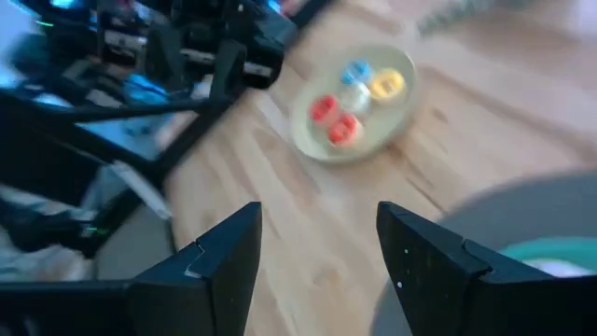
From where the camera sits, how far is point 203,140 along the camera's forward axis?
0.646 meters

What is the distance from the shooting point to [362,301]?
0.320 meters

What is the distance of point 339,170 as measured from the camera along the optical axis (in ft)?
1.337

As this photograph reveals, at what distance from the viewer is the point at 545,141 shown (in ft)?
0.946

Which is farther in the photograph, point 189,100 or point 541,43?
point 189,100

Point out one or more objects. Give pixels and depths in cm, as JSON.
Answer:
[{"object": "cream mini donut", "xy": [354, 96], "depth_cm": 42.2}, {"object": "beige plate", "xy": [396, 119], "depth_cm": 38.9}, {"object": "orange-red mini donut", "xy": [345, 132], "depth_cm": 40.5}, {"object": "red mini donut", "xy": [324, 108], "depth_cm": 44.2}, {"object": "yellow-orange mini donut", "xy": [387, 85], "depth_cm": 40.2}, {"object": "blue mini donut", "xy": [354, 71], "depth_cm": 44.4}]

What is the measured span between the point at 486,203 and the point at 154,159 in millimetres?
629

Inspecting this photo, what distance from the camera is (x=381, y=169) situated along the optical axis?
0.374 meters

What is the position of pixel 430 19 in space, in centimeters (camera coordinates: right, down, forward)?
(19.2, -21.0, 43.2)

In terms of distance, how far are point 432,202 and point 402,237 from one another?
0.266 metres

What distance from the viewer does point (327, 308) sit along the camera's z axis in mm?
339

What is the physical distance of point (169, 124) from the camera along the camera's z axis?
73.2cm

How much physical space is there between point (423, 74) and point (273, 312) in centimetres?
36.2

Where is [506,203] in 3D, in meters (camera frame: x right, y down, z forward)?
(0.198, 0.036, 0.284)

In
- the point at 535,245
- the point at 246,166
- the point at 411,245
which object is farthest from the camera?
the point at 246,166

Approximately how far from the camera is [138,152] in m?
0.662

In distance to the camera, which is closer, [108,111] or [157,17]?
[157,17]
